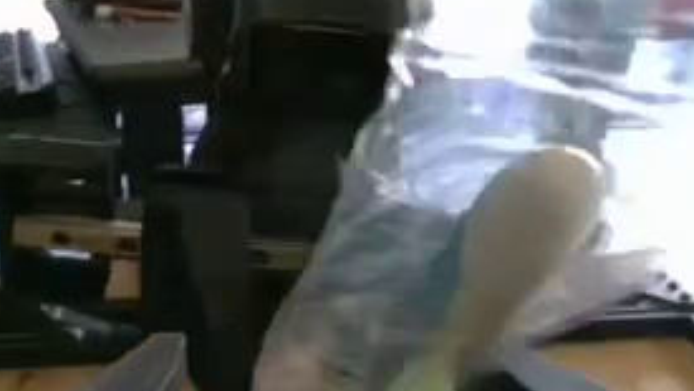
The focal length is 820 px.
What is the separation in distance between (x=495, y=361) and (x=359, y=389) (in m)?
0.018

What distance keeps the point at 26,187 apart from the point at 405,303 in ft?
0.560

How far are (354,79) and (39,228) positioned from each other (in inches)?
4.05

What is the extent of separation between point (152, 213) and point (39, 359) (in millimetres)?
442

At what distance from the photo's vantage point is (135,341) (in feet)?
2.032

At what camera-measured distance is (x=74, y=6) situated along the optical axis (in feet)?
4.078

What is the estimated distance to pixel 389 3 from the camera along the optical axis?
22.4 cm

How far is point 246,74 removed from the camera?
0.233 metres

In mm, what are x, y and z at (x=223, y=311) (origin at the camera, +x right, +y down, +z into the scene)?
(-32, 29, 204)

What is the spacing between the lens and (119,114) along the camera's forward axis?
3.156 feet

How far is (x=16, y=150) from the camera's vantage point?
227mm

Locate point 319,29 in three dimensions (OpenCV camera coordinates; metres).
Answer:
(-0.008, -0.045, 0.222)

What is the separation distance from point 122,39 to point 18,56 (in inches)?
7.62

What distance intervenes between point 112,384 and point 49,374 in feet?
1.859

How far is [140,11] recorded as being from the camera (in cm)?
118.0

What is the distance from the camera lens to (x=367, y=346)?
0.102m

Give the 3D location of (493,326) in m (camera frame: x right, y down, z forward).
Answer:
(0.016, 0.014, 0.092)

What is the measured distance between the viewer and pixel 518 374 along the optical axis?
92 millimetres
